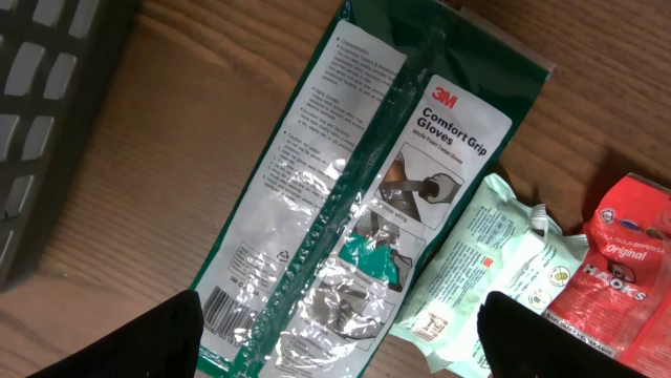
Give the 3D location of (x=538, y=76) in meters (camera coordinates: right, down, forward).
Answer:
(0.130, -0.073, 0.219)

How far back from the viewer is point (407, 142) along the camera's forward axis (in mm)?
212

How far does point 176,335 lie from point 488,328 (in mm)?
79

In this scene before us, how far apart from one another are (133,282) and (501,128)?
0.280 meters

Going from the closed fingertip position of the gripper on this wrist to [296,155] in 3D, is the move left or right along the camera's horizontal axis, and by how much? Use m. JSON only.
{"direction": "left", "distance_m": 0.026}

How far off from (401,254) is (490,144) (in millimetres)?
91

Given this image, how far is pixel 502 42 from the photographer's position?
217 mm

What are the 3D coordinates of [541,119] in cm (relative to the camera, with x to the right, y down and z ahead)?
(13.5, -4.7, 22.5)

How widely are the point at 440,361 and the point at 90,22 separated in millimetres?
298

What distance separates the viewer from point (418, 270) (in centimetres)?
22.8

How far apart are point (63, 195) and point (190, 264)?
0.103m

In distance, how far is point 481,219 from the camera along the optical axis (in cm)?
21.3

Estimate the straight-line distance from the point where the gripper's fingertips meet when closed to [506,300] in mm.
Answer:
45

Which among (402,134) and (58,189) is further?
(58,189)

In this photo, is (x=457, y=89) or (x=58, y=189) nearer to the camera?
(x=457, y=89)

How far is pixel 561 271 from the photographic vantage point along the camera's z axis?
0.687 feet

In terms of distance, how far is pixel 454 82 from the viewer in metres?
0.213

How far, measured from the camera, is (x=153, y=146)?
0.238 m

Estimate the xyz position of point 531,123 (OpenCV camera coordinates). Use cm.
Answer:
(12.8, -4.4, 22.5)

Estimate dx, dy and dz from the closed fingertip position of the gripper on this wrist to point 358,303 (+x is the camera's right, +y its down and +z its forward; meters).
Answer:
(0.014, 0.043, 0.132)

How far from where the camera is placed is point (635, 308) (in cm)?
20.3

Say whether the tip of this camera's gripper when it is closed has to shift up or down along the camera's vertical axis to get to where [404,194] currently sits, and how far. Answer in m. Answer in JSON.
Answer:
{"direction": "up", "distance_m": 0.030}

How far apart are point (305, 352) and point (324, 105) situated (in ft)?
0.550

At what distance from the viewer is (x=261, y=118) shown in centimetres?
23.2

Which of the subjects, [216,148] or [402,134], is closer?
[402,134]
